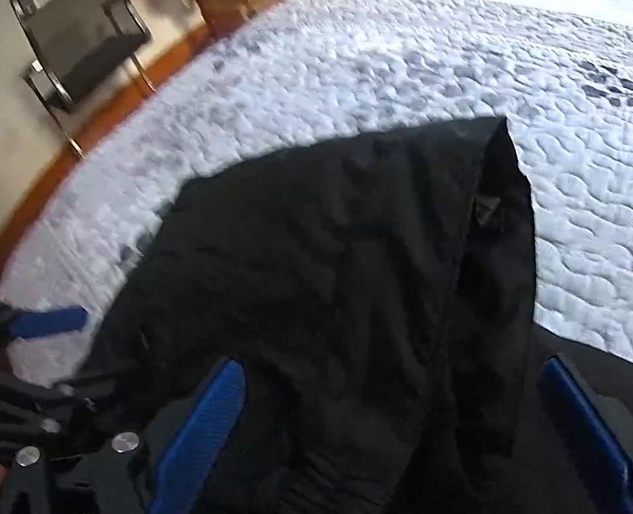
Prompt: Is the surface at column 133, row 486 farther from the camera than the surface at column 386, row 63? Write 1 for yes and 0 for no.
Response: 0

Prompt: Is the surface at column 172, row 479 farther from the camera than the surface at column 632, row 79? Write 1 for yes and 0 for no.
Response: 0

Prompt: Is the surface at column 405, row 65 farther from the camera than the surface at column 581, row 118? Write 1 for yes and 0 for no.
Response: 1

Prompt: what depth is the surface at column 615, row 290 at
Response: 19.2 cm

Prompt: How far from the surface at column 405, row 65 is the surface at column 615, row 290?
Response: 33.7 cm

